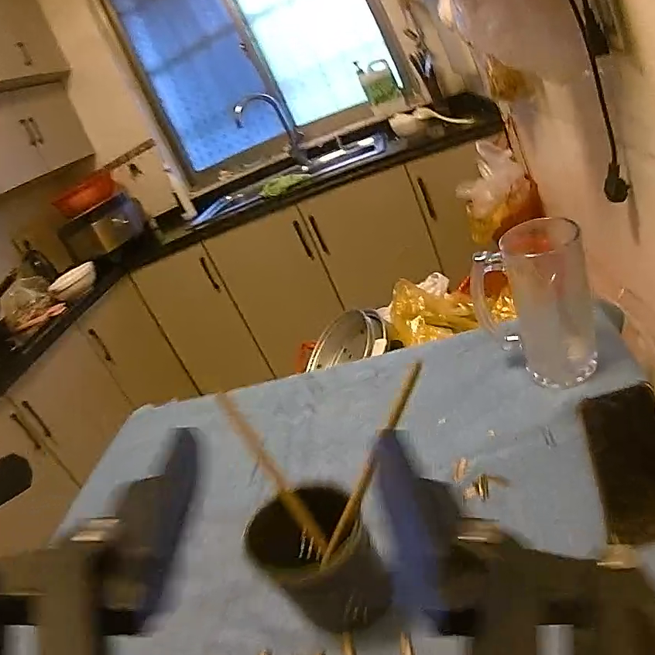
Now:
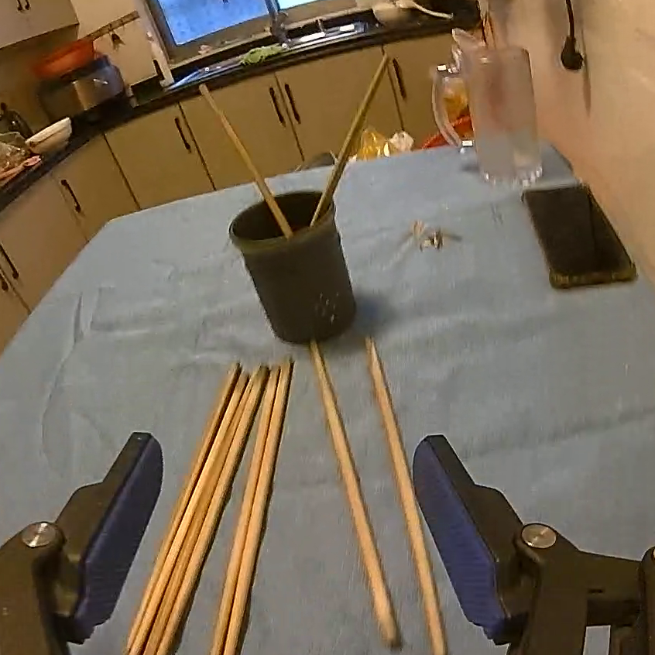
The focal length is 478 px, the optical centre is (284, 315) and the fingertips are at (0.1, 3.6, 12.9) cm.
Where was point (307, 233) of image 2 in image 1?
[332, 560]
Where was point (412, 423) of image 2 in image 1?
out of view
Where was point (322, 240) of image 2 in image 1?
[350, 560]
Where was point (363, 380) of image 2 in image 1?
out of view
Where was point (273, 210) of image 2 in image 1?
[294, 511]
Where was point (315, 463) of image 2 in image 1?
out of view
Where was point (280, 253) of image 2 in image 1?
[303, 581]
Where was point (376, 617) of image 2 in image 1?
out of view
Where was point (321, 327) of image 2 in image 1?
[353, 624]
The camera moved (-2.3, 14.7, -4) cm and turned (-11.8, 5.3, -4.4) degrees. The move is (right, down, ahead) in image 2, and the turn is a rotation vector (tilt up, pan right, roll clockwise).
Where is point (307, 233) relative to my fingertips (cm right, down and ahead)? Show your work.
In image 1: (332, 560)
Lens distortion: too large to triangulate
Depth: about 31.9 cm
Right of the camera = (x - centre x) * depth / focal length = (307 - 284) * 31.9 / 478 = 1.5 cm
Down from the camera = (y - centre y) * depth / focal length = (233 - 315) * 31.9 / 478 = -5.5 cm
From the fingertips = (right, down, depth) - fingertips = (1.5, -5.5, 31.9) - (0.1, 3.6, 12.9) = (1.4, -9.1, 19.0) cm
Would the fingertips close on that exact spot? no
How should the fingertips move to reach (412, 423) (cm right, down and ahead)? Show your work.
In image 1: out of view, so can't triangulate
Depth: about 28.6 cm
Right of the camera: about 8.0 cm
Down from the camera: about 6.7 cm
From the fingertips = (right, down, depth) - fingertips = (8.0, 6.7, 28.6) - (0.1, 3.6, 12.9) = (7.9, 3.1, 15.7) cm
Would the fingertips close on that exact spot? no
